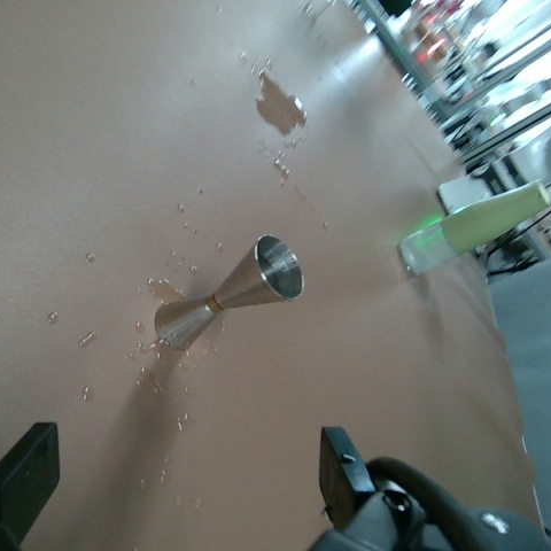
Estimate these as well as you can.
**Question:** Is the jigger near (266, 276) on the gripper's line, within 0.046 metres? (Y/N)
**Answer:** N

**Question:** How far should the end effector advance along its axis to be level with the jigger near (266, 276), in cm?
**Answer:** 14.1 centimetres

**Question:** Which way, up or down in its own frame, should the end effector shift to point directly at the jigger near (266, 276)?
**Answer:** up

